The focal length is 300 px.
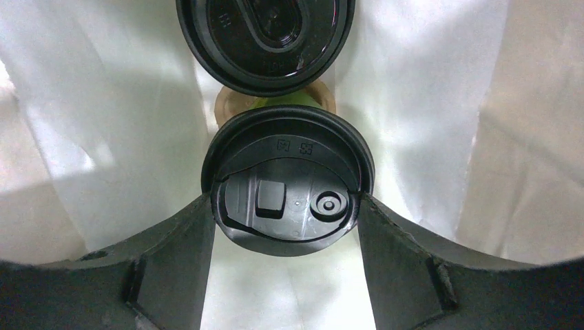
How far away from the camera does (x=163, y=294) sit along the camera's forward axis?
3.29 inches

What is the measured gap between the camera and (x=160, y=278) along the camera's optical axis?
0.08m

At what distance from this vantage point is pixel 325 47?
154 millimetres

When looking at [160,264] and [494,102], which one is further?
[494,102]

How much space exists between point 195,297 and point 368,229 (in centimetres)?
7.4

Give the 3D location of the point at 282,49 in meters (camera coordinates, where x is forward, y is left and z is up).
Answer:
(0.153, 0.004, 0.060)

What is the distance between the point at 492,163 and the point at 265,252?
0.19m

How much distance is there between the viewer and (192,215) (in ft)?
0.36

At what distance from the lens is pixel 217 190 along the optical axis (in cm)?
14.0

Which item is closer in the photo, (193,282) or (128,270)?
(128,270)

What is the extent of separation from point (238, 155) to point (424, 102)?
0.477 ft

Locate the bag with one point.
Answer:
(103, 117)

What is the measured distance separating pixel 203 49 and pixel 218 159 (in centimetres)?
5.7

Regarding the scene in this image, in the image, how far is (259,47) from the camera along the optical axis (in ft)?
0.50

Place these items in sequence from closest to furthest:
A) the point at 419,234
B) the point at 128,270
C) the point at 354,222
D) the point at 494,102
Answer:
the point at 128,270 < the point at 419,234 < the point at 354,222 < the point at 494,102

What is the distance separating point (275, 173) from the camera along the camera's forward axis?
0.14 metres

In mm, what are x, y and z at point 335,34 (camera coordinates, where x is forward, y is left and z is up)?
(151, -23, 67)

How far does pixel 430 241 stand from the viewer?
3.36 inches
